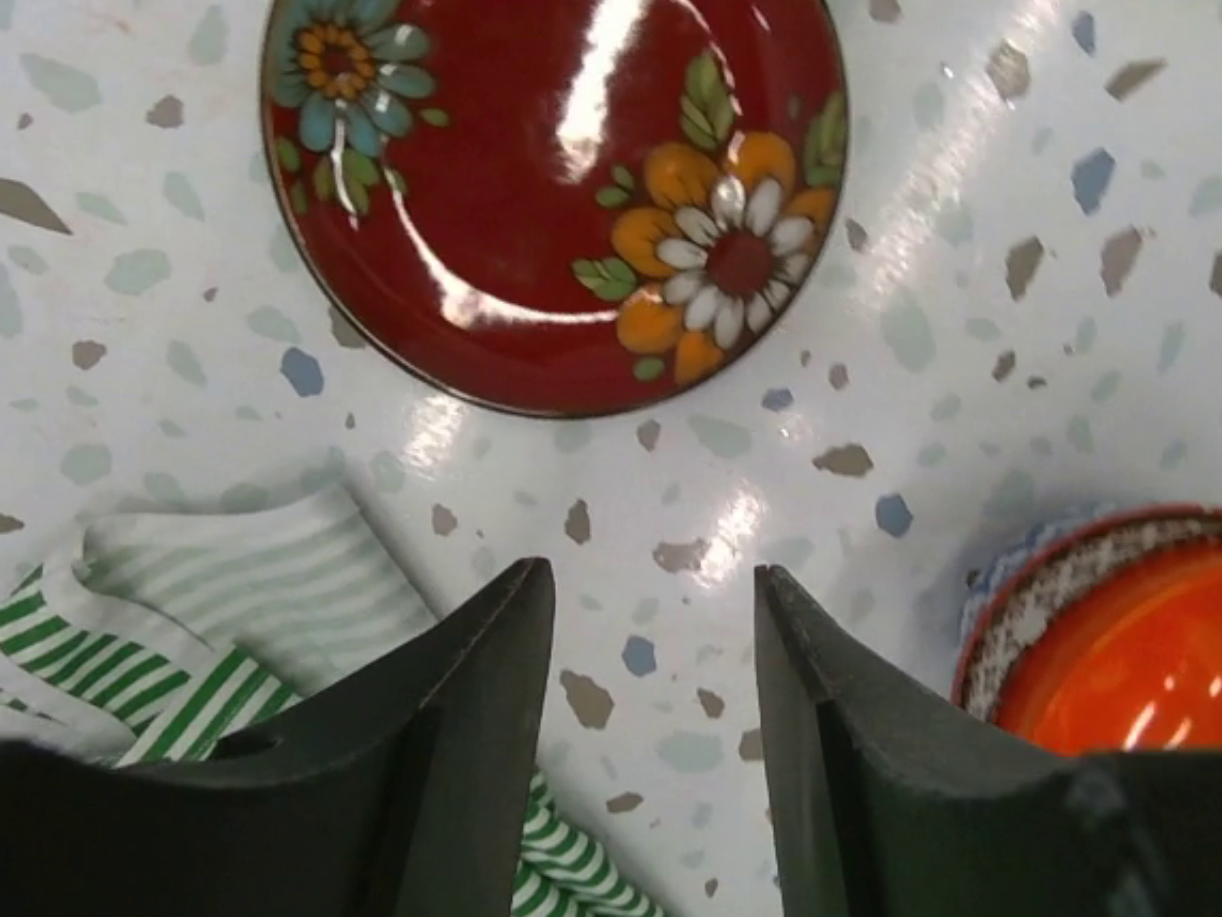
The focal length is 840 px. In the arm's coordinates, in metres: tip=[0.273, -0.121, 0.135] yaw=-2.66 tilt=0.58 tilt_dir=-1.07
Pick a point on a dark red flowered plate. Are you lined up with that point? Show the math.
Dark red flowered plate: pixel (558, 133)
Where the gripper would land: (668, 415)
Offset right in the image ≈ -0.032 m
Offset up in the image ≈ 0.084 m
Image right, in the arm's axes = (cos(yaw), sin(yaw)) = (cos(-2.66), sin(-2.66)) = (-0.886, -0.463)
Image up, in the arm's axes = (-sin(yaw), cos(yaw)) = (0.463, -0.886)
Move = offset right × image right + offset up × image up = -0.032 × (-0.886, -0.463) + 0.084 × (0.463, -0.886) = (0.067, -0.060) m
New position = tip + move = (0.273, -0.121) + (0.067, -0.060) = (0.340, -0.181) m
Length of the move = √(0.067² + (-0.060)²) = 0.090 m
Lined up (within 0.02 m)? 0.090 ≥ 0.02, so no
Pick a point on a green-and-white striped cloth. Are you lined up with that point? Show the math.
Green-and-white striped cloth: pixel (167, 629)
Where the gripper would land: (668, 415)
Offset right in the image ≈ -0.167 m
Offset up in the image ≈ -0.074 m
Image right, in the arm's axes = (cos(yaw), sin(yaw)) = (cos(-2.66), sin(-2.66)) = (-0.886, -0.463)
Image up, in the arm's axes = (-sin(yaw), cos(yaw)) = (0.463, -0.886)
Move = offset right × image right + offset up × image up = -0.167 × (-0.886, -0.463) + (-0.074) × (0.463, -0.886) = (0.114, 0.143) m
New position = tip + move = (0.273, -0.121) + (0.114, 0.143) = (0.387, 0.022) m
Length of the move = √(0.114² + 0.143²) = 0.183 m
Lined up (within 0.02 m)? 0.183 ≥ 0.02, so no
